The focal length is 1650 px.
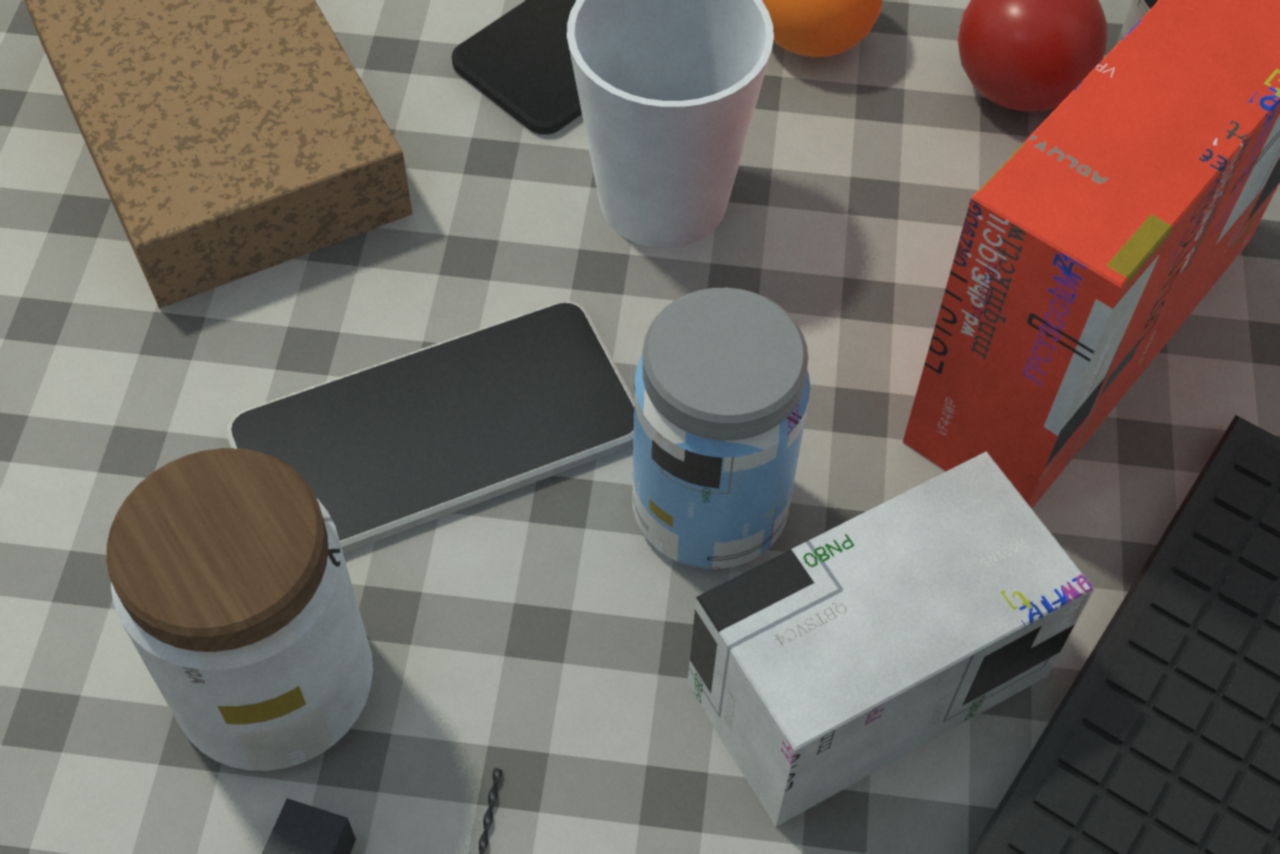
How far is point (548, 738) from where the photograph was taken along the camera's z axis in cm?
60.9

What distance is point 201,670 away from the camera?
522mm

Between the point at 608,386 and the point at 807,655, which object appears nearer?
the point at 807,655

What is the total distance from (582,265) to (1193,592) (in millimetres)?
289

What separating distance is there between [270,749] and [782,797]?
179 millimetres

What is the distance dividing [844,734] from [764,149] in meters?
0.32

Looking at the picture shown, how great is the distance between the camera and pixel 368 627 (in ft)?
2.08

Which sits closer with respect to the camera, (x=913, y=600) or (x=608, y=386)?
(x=913, y=600)

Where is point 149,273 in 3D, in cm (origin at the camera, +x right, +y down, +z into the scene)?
(-20.5, -6.4, 69.2)

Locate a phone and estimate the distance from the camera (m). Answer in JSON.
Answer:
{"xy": [449, 423], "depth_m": 0.673}

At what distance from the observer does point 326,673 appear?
55.9 centimetres

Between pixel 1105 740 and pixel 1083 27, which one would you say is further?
pixel 1083 27

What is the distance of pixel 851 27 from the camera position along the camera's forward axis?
2.512ft

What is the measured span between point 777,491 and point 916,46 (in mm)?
299

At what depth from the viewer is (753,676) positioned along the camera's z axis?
0.54 meters

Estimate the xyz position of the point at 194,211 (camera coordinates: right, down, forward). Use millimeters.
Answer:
(-185, -90, 687)

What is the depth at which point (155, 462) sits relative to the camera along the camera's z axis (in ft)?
2.20

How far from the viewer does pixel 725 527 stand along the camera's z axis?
24.18 inches

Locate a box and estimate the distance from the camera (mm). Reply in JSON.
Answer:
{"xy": [882, 635], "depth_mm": 552}
